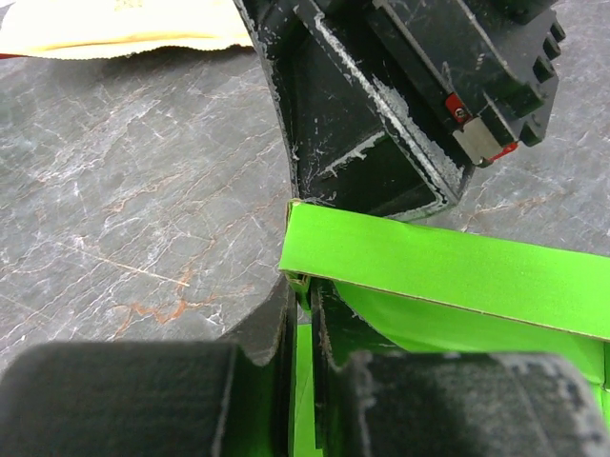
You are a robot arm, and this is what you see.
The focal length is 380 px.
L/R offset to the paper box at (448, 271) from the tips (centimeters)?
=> Right: 3.5cm.
